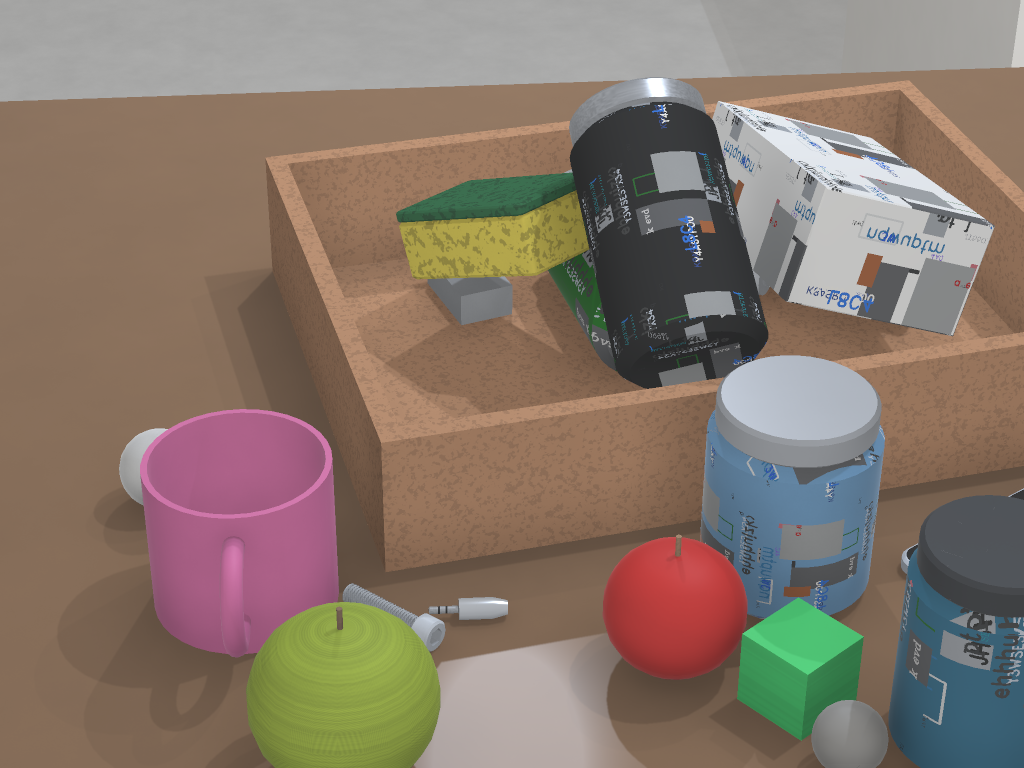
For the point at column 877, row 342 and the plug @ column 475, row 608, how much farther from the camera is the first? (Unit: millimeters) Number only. 208
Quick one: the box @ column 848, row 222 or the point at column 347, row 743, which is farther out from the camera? box @ column 848, row 222
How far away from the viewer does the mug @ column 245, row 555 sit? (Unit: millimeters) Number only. 951
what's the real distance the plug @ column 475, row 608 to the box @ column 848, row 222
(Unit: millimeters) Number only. 281
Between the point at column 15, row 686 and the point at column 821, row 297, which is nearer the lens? point at column 15, row 686
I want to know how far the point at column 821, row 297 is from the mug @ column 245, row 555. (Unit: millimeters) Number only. 339
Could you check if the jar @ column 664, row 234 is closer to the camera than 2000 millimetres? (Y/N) Y
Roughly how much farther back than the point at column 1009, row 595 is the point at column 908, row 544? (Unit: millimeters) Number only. 202
